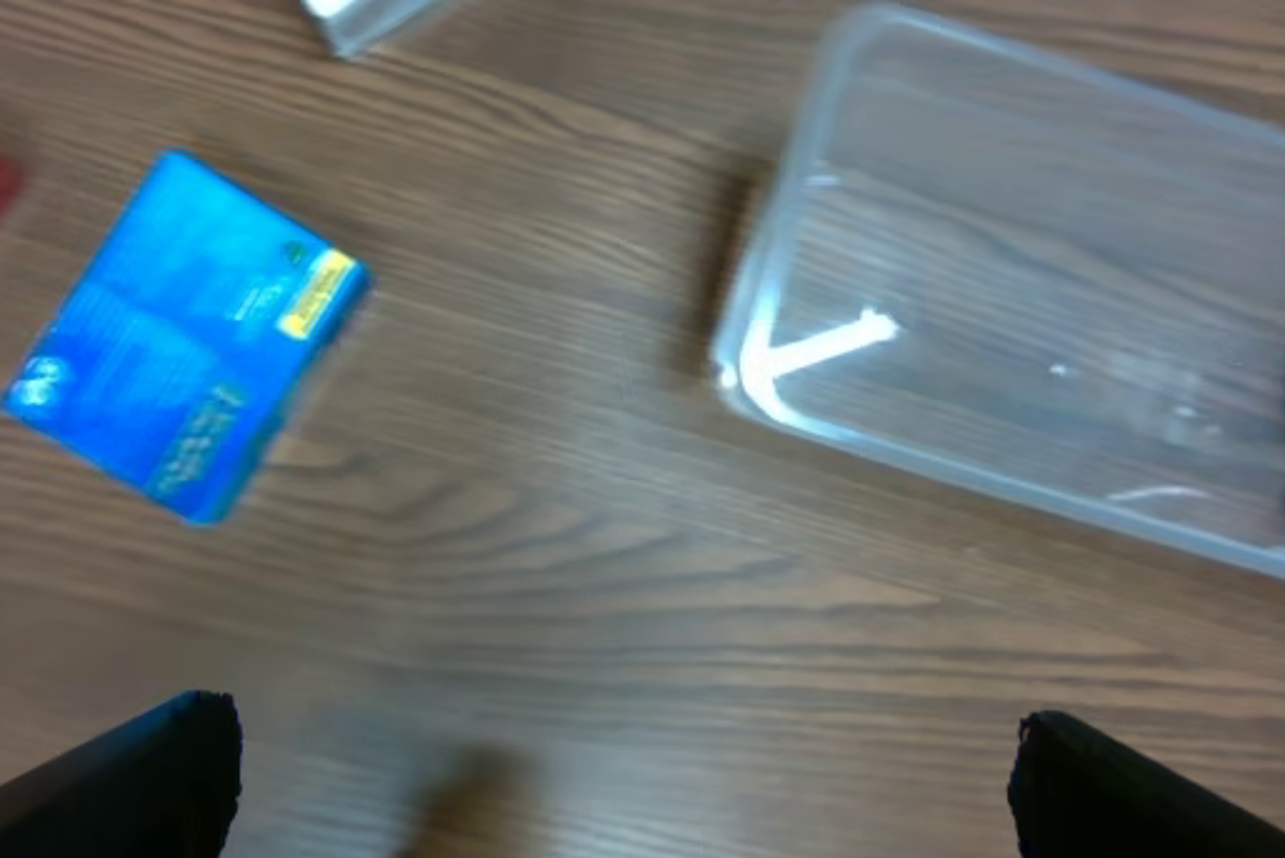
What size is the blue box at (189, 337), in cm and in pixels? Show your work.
True size ≈ 10.9 cm
Edge pixels: (108, 468), (269, 209)
Apparent size = √((269 − 108)² + (468 − 209)²) = 305 px
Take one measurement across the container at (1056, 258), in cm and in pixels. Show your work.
True size ≈ 19.2 cm
Edge pixels: (1055, 510), (1188, 101)
Apparent size = √((1188 − 1055)² + (510 − 101)²) = 430 px
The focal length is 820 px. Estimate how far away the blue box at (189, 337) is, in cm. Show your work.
Depth = focal length × true size ÷ apparent size = 820 × 10.9 ÷ 305 = 29.3 cm
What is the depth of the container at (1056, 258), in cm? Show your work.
Depth = focal length × true size ÷ apparent size = 820 × 19.2 ÷ 430 = 36.6 cm
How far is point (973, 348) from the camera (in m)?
0.35
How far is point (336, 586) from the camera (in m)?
0.32
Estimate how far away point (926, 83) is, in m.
0.34
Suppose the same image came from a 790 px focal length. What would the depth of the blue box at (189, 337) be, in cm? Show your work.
Depth = focal length × true size ÷ apparent size = 790 × 10.9 ÷ 305 = 28.2 cm
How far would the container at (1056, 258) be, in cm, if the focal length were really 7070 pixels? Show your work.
Depth = focal length × true size ÷ apparent size = 7070 × 19.2 ÷ 430 = 315.7 cm
